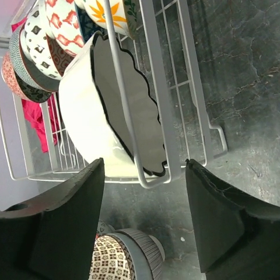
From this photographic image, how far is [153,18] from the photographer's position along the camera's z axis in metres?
0.184

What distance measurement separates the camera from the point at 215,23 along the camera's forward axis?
0.812 ft

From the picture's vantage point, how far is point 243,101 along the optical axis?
236mm

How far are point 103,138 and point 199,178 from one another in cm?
8.0

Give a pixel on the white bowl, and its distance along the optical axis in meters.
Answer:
(95, 117), 0.162 meters

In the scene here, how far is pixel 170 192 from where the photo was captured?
1.094ft

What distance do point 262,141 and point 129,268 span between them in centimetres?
22.2

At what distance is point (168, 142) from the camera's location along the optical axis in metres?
0.182

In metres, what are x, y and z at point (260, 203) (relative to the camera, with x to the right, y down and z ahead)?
(0.042, 0.022, 0.078)

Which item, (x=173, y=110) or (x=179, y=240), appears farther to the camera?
(x=179, y=240)

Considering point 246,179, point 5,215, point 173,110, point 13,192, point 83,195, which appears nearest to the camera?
point 5,215

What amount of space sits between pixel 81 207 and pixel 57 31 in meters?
0.224

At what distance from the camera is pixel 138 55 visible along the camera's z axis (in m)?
0.344

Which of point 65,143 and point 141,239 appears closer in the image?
point 141,239

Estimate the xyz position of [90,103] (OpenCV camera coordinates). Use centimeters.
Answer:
(-3.5, -2.6, 16.2)

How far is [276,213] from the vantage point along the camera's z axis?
6.3 centimetres

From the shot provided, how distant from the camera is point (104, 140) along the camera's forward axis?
0.540ft

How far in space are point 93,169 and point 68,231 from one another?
0.045 metres
